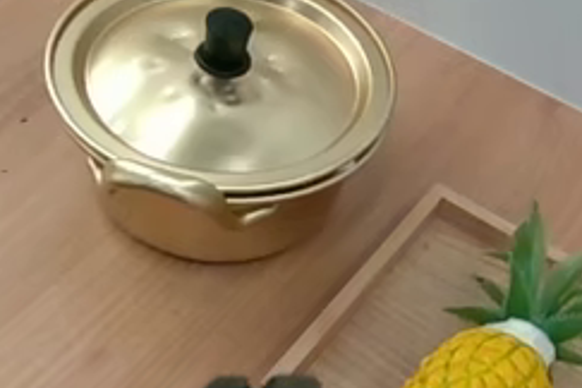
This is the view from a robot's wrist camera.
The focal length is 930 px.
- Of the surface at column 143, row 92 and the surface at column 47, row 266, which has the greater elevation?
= surface at column 143, row 92
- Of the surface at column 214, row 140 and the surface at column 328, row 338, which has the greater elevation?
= surface at column 214, row 140
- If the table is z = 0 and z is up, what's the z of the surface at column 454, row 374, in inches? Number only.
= 2.5
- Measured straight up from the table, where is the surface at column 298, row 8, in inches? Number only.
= 2.9
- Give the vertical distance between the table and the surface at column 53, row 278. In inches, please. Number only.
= 0.0
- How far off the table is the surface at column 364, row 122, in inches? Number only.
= 2.9
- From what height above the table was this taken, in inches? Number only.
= 14.4
